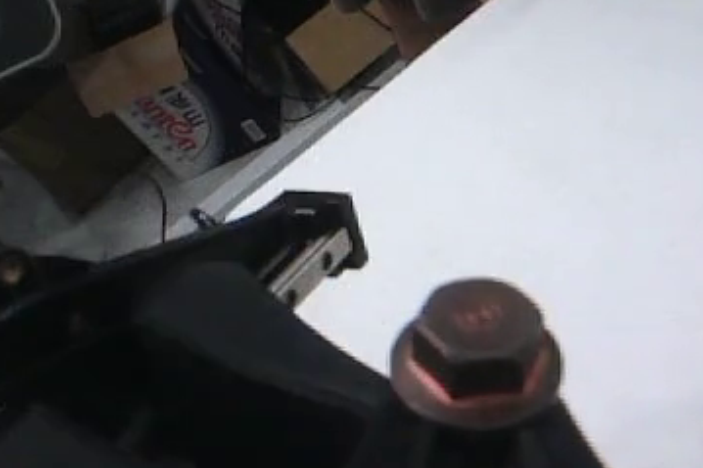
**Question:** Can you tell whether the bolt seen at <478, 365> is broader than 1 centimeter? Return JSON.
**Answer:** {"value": true}

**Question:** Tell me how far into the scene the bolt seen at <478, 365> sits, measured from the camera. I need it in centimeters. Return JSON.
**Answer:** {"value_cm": 11.2}

